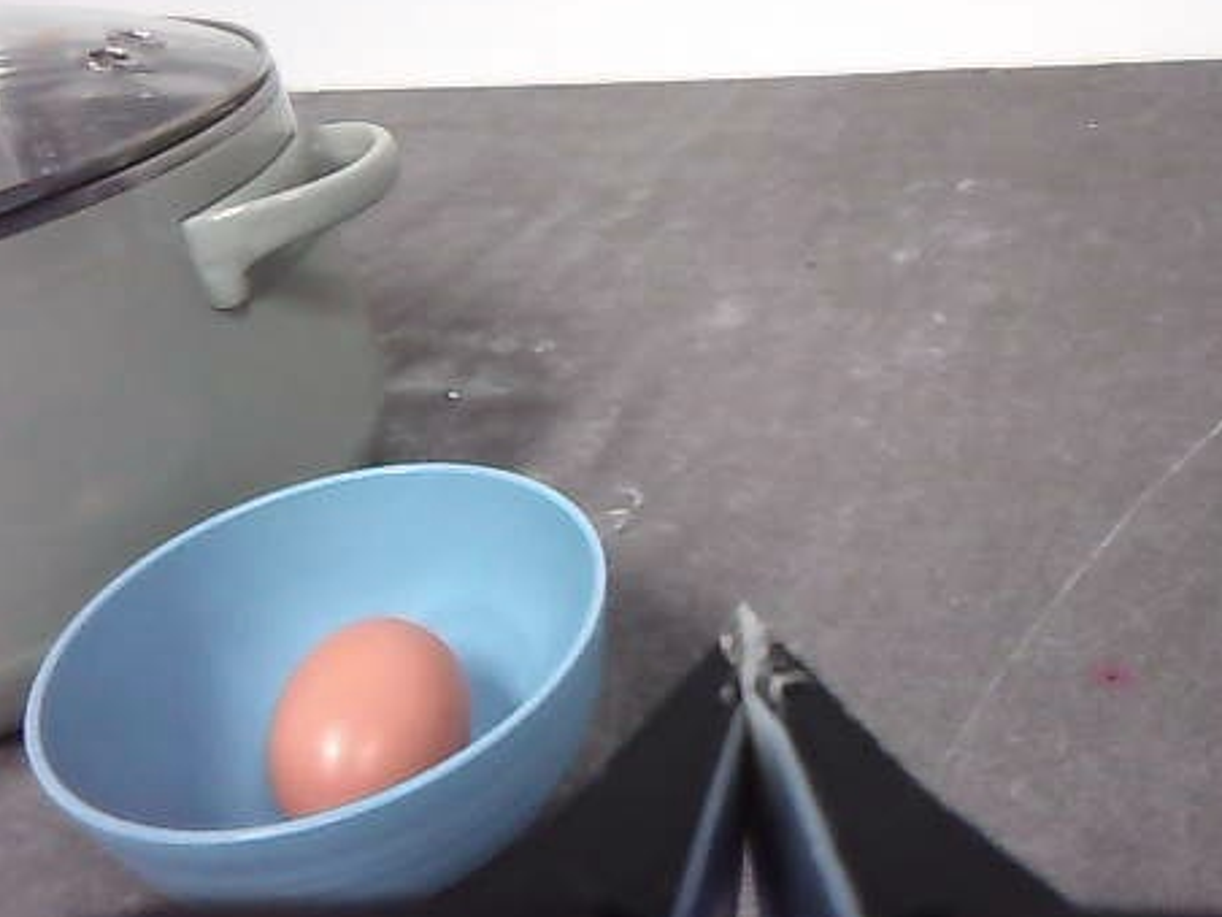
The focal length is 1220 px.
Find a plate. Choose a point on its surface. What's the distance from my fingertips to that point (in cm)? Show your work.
Where the fingertips would meet: pixel (750, 669), depth ≈ 13.4 cm
Plate: pixel (544, 604), depth ≈ 30.2 cm
Forward = object depth − fingertip depth = 30.2 − 13.4 = 16.8 cm
Right of the fingertips ≈ -5.1 cm
Down from the fingertips ≈ 1.6 cm
Distance = √(forward² + right² + down²) = √(16.8² + (-5.1)² + 1.6²) = 17.6 cm
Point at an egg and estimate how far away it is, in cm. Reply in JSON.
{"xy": [366, 712], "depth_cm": 26.5}
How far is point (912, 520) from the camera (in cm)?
36.4
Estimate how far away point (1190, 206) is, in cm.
53.3
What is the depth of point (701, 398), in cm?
44.1
